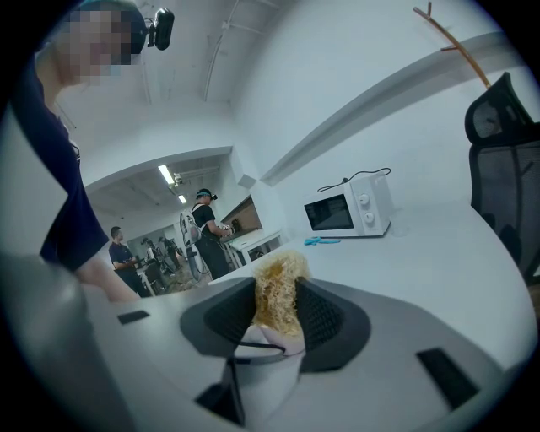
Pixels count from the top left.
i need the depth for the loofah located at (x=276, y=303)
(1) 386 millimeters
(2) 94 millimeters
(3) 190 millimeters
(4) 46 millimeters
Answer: 2
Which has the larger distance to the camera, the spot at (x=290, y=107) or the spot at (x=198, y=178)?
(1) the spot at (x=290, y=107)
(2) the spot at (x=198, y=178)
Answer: 2
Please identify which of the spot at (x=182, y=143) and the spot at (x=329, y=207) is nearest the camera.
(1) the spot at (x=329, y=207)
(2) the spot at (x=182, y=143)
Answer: 1
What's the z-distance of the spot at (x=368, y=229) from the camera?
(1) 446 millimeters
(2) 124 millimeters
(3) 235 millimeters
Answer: 1
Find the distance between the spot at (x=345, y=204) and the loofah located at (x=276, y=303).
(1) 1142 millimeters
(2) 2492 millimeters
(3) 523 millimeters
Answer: 3
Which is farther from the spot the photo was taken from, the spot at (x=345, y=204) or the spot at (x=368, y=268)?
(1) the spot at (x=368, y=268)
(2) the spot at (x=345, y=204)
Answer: 2
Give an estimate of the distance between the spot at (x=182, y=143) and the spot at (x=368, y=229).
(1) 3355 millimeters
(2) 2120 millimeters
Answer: 2
